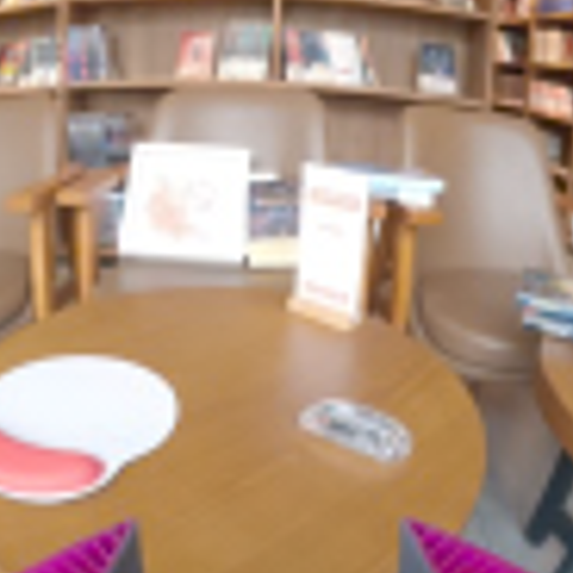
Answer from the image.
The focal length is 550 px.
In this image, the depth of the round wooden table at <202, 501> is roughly 0.45 metres.
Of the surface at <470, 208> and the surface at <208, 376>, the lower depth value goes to the surface at <208, 376>.
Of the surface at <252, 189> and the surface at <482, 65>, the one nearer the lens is the surface at <252, 189>.
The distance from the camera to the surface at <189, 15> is 2.24 metres.
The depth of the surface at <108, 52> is 2.13 metres.
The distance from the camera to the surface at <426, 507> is 0.45 metres.
